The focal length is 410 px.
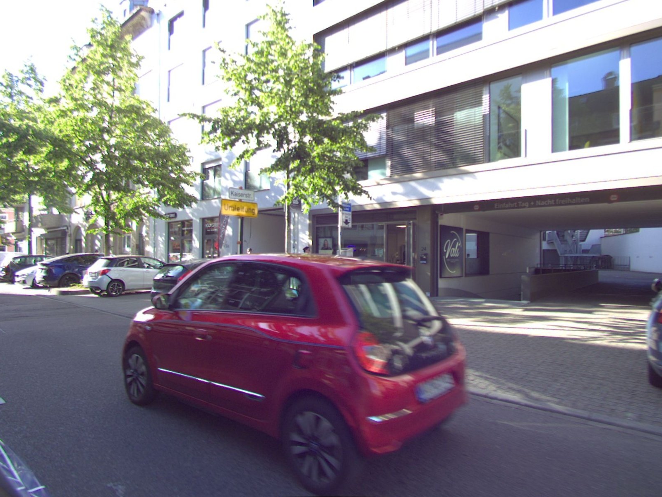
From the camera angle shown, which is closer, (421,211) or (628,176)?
(628,176)

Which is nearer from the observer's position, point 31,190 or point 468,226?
point 468,226

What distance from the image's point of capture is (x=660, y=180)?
9.26 meters

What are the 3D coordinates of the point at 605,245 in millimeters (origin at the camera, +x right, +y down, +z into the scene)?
(29855, -287, 44837)

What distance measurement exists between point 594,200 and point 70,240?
3789cm

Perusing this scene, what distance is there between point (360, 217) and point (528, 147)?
237 inches

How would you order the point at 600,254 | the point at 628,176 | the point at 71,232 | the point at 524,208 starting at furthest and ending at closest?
the point at 600,254, the point at 71,232, the point at 524,208, the point at 628,176

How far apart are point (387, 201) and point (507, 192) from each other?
155 inches

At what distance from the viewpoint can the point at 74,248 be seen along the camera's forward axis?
115 ft

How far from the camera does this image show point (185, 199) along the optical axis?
61.8 feet

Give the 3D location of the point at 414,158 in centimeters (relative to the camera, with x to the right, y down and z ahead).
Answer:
(279, -289, 1368)

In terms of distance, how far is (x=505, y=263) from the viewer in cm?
1927

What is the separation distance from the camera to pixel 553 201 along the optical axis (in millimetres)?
11363

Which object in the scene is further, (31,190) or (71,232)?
(71,232)

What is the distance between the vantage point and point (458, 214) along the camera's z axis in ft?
50.6

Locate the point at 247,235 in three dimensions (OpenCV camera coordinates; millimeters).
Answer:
(-4207, -666, 20784)

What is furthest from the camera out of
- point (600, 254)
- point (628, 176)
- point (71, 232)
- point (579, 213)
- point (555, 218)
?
point (600, 254)

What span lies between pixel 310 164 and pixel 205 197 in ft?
47.5

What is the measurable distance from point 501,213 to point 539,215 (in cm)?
177

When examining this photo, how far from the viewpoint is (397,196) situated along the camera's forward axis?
13797 mm

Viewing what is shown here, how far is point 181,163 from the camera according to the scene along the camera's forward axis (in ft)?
57.9

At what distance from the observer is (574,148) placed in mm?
10695

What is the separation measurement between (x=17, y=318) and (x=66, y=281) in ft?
28.8
